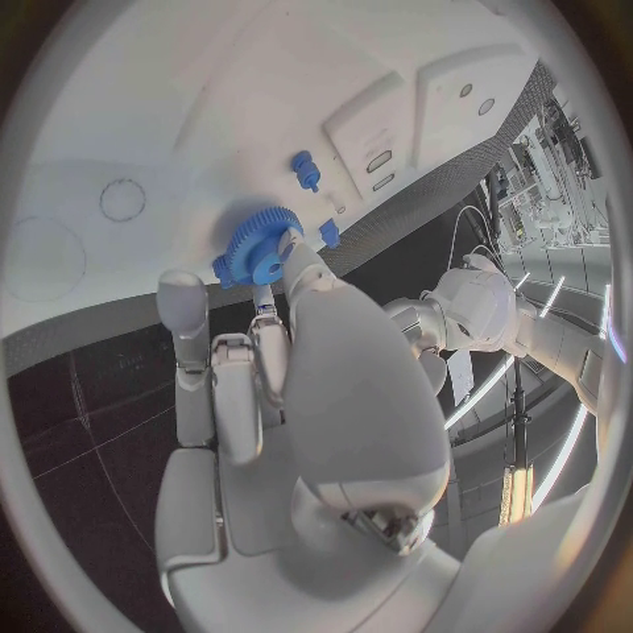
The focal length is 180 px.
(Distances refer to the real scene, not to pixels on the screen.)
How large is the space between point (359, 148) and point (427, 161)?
4.43 inches

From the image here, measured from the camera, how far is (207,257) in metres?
0.138

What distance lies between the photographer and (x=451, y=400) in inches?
35.67

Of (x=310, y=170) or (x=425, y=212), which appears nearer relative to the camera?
(x=310, y=170)

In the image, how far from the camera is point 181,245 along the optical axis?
10.4 centimetres

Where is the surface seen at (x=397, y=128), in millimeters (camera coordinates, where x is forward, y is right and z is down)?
(90, 62, -107)

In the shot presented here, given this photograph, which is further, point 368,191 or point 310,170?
point 368,191

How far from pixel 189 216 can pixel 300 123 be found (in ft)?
0.259

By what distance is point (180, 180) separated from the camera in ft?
0.211

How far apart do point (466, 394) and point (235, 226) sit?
1.466 metres

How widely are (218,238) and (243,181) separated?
49 mm

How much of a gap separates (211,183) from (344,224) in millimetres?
195

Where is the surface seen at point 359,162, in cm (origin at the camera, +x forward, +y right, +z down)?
(11.3, 3.7, -9.3)

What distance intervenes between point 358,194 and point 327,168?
0.071 meters

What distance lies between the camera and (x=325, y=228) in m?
0.201

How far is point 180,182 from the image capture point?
0.066 meters

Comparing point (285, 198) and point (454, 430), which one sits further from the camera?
point (454, 430)

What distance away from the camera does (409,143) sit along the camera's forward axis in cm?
11.2

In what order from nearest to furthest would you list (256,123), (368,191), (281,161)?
(256,123) < (281,161) < (368,191)

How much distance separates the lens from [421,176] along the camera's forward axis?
0.184 metres

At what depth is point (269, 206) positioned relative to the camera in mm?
127

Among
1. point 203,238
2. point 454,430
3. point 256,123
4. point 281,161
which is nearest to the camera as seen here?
point 256,123

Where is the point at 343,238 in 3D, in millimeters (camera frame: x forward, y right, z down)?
(293, 56, -108)
